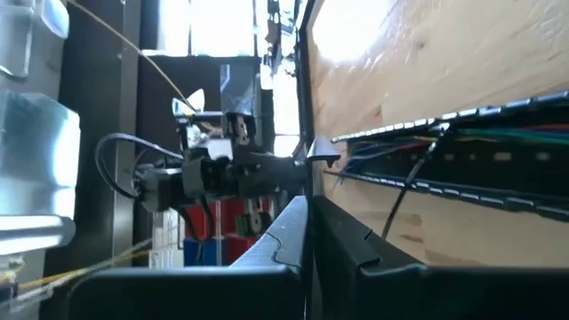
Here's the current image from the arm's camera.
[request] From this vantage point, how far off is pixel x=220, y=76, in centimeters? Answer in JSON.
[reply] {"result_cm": 293.7}
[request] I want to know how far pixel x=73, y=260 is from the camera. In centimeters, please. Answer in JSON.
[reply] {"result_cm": 220.2}
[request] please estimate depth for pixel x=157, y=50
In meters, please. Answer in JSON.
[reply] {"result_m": 2.944}
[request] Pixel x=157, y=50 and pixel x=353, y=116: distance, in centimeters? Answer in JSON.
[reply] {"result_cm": 306.3}
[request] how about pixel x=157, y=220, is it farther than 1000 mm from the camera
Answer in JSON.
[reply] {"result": true}
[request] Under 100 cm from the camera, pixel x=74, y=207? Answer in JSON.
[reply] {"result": false}
